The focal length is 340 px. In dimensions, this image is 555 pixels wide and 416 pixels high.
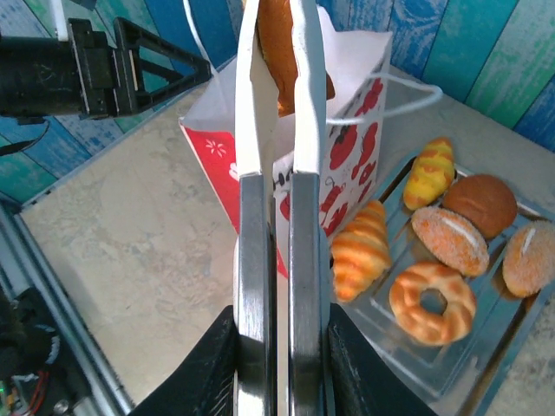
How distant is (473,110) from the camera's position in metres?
0.60

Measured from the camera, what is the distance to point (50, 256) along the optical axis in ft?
1.82

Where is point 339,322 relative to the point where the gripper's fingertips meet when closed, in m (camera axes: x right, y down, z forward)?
(0.014, -0.004, -0.013)

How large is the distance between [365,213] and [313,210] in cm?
41.1

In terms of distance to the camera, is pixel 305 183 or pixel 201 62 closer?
pixel 305 183

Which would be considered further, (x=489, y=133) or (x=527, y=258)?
(x=489, y=133)

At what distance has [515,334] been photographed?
42.1cm

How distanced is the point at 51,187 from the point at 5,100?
0.47 meters

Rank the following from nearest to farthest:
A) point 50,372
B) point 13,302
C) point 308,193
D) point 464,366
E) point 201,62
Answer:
point 308,193 → point 201,62 → point 464,366 → point 50,372 → point 13,302

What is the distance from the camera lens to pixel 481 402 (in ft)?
1.29

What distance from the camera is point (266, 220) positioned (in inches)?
3.58

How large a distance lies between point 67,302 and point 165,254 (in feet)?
0.53

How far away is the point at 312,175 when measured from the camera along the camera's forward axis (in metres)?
0.09

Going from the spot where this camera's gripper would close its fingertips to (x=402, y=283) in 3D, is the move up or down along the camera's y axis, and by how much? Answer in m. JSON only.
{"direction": "down", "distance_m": 0.070}

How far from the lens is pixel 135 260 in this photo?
0.53 metres

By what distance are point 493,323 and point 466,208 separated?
0.15 meters

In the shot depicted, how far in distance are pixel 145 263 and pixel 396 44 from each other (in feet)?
1.99

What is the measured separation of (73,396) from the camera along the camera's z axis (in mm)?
441

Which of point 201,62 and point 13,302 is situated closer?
point 201,62

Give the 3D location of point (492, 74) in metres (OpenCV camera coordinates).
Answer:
(0.354, -0.216, 0.553)

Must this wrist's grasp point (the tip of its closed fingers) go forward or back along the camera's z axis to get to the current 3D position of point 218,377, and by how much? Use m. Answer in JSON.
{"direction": "back", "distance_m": 0.025}

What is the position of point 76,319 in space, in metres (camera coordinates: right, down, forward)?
(-0.299, 0.169, 0.501)

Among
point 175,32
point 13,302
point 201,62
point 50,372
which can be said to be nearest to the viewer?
point 201,62

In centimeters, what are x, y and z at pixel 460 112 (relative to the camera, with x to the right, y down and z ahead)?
(32.5, -16.7, 59.8)

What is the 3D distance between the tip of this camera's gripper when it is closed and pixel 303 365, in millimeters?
19

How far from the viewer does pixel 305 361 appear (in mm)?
77
